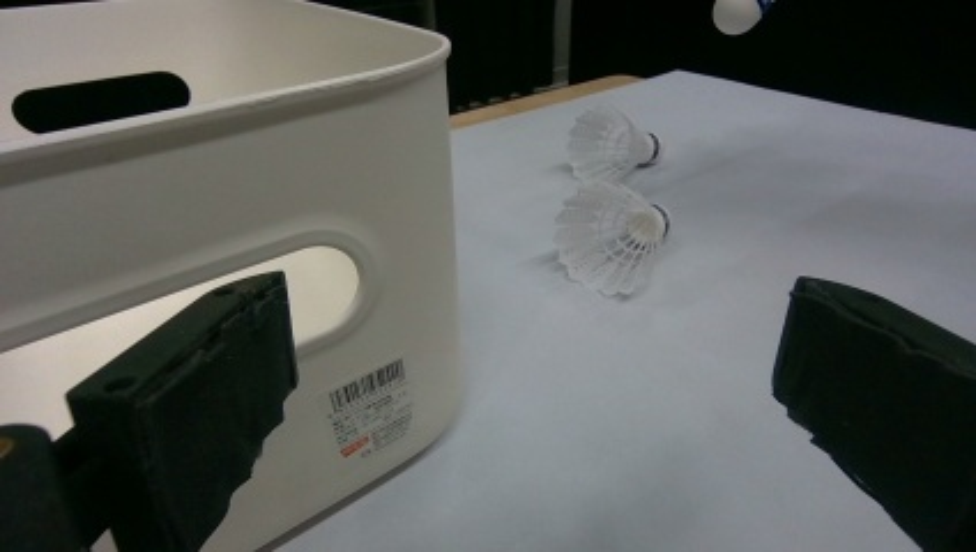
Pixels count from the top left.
Q: Laying a cloth over one half of the frame, right or left, which half leaves the part of the white plastic bin at pixel 279,171 covered?
A: left
Q: Zoomed in at the top of this image and scrolling down, which of the barcode sticker at pixel 367,408 or the white shuttlecock at pixel 611,233 comes into view first?
A: the white shuttlecock
Q: Would a leftward swipe starting at the white shuttlecock at pixel 611,233, as seen by the camera, head toward the barcode sticker at pixel 367,408?
A: yes
Q: Would moving the barcode sticker at pixel 367,408 a bit to the left, as the camera sees it, bring it sideways closer to the white shuttlecock at pixel 611,233?
A: no
Q: If the photo were mistakenly rotated 180 degrees and then flipped left-to-right, which side of centre would the white plastic bin at pixel 279,171 be on, left or right?
A: left
